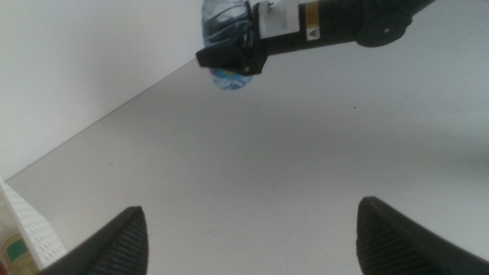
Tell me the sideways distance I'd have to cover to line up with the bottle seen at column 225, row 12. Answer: Roughly 2.7cm left for the bottle seen at column 225, row 12.
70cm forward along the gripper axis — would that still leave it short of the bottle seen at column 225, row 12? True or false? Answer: False
